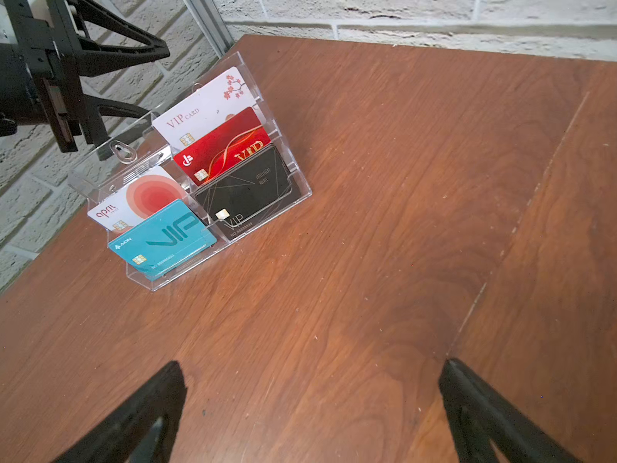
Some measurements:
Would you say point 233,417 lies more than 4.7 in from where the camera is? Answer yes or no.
yes
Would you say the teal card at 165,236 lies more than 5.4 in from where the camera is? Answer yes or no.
yes
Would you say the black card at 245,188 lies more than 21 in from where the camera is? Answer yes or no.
no
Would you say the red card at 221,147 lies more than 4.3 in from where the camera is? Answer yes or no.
yes
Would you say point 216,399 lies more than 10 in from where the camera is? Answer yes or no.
no
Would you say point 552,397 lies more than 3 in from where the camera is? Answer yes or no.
yes
